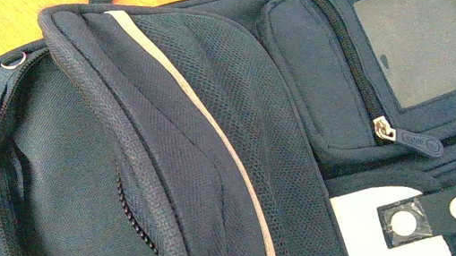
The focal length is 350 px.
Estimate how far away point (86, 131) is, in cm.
18.9
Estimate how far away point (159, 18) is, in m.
0.166
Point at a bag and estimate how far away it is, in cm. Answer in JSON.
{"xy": [291, 89], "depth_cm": 21.3}
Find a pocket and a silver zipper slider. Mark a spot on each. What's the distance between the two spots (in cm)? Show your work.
Pocket: at (369, 46), depth ≈ 22.0 cm
Silver zipper slider: at (427, 145), depth ≈ 20.9 cm
Gap across the image ≈ 7.0 cm
Depth gap = 22.0 − 20.9 = 1.1 cm
Straight-line distance = √(gap across the image² + depth gap²) = √(7.0² + 1.1²) = 7.1 cm
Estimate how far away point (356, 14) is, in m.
0.223
